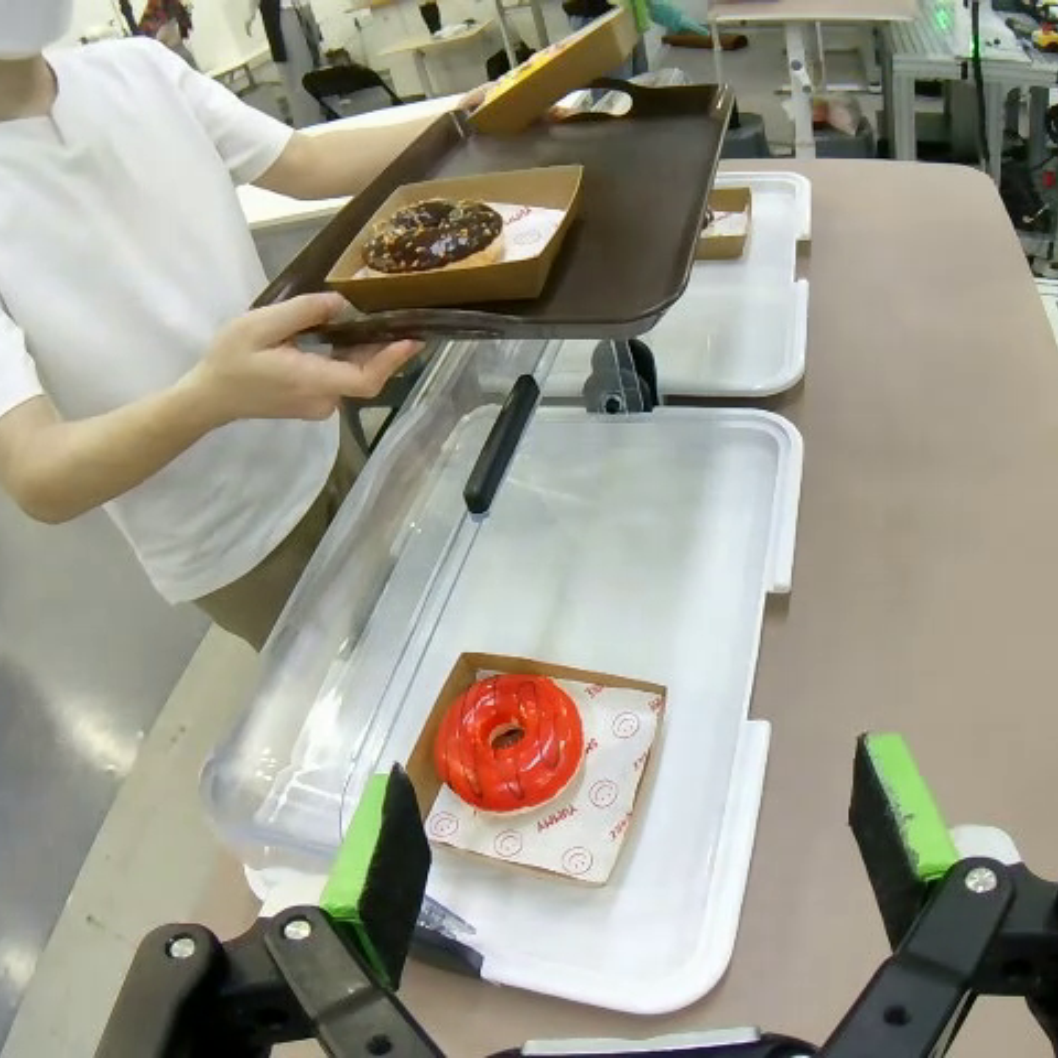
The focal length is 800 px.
Check this for me: is the red-glazed donut wider than 200 millimeters?
Answer: no
Is the red-glazed donut located up or down from the black handle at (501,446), as seen in the picture?
Answer: down
